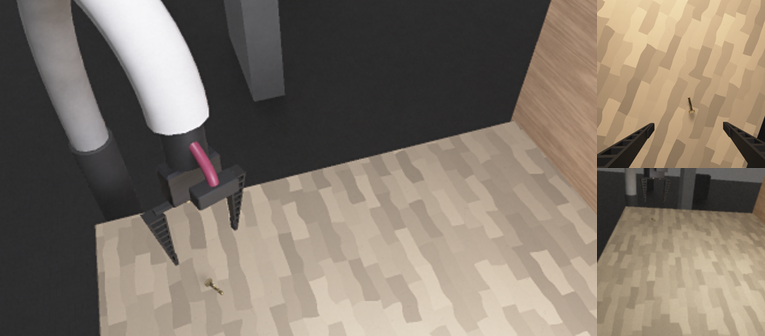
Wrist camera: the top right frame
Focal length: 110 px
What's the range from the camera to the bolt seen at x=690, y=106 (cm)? Somewhere near 25.1 cm.
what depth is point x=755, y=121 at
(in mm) Around 258 mm.
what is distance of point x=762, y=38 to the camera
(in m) Depth: 0.263 m.
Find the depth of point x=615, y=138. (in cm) That's 26.1 cm.
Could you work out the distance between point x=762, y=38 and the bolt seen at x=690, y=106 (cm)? About 25.3 cm apart.
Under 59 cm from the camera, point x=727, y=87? Yep.
